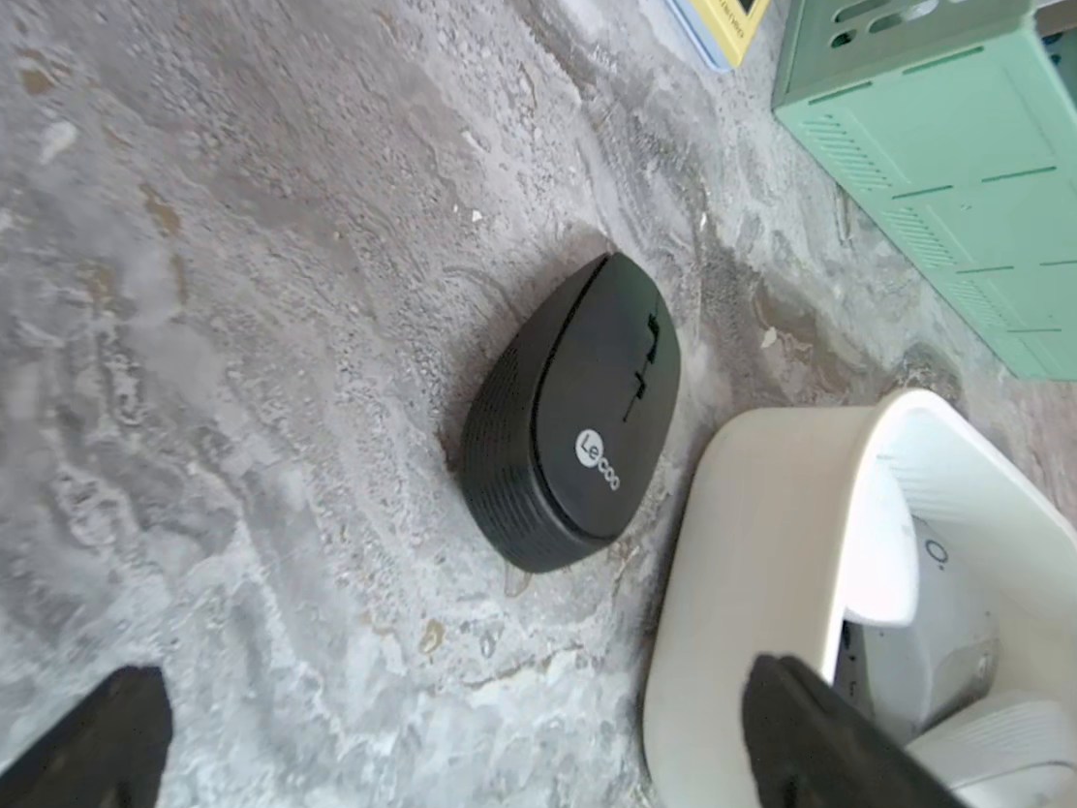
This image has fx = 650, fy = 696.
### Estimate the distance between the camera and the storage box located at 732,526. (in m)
0.21 metres.

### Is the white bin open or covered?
Open, with items inside

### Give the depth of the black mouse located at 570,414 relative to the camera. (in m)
0.18 metres.

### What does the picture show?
A black Lecoo computer mouse lies on a grey marbled surface, near a white bin holding white items and a mint-green plastic crate, with dark gripper fingers at the bottom edge.

